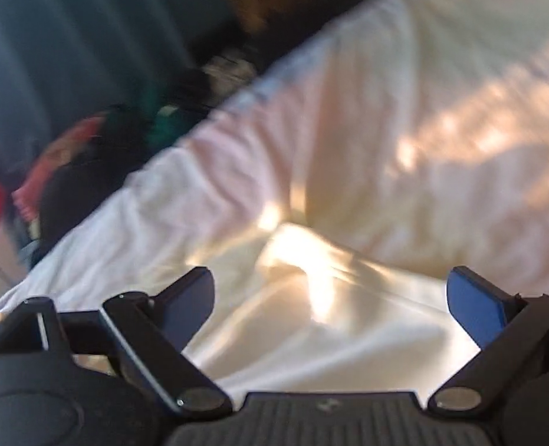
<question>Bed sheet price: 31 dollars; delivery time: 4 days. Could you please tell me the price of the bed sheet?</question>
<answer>The bed sheet costs 31 dollars.</answer>
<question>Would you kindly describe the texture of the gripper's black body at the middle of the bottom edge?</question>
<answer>It has a ribbed texture with raised ridges.</answer>
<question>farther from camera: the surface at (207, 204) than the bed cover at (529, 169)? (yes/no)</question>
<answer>Yes</answer>
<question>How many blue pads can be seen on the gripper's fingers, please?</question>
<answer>There are two blue pads.</answer>
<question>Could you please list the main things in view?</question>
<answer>Pale fabric, gripper, dark curtain-like backdrop, blurry colourful pile</answer>
